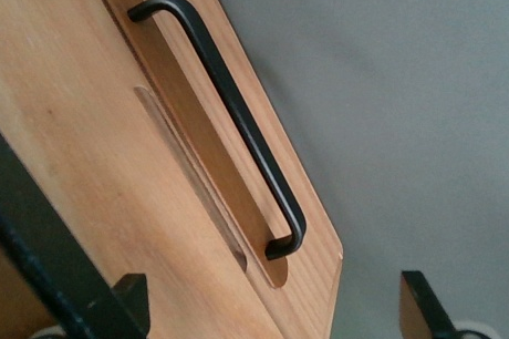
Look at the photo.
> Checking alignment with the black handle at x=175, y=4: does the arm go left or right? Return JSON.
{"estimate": "left"}
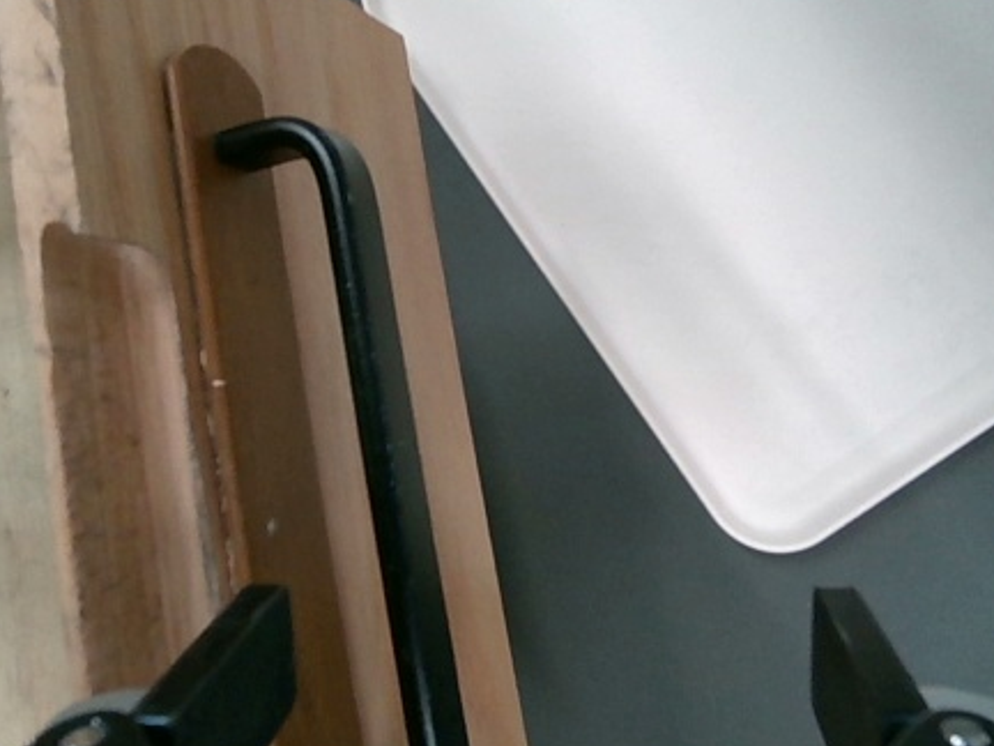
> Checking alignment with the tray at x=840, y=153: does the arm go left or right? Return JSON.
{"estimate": "right"}
